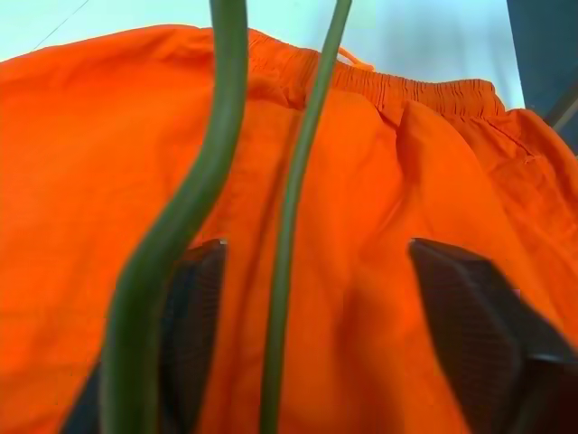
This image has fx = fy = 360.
From where the picture was taken, the spot at pixel <417, 115> is about 200 mm away.
The spot at pixel <500, 122> has a depth from the camera of 219 mm.
The estimated depth of the spot at pixel <479, 22> from the camera is 322 mm.
The spot at pixel <291, 95> is at a depth of 215 mm.
From the lens, the spot at pixel <360, 266> is about 140 mm away.
The Euclidean distance from the spot at pixel <417, 115> to the spot at pixel <73, 61> measures 195 mm.
Seen from the camera, the spot at pixel <73, 61> lies at a depth of 194 mm.
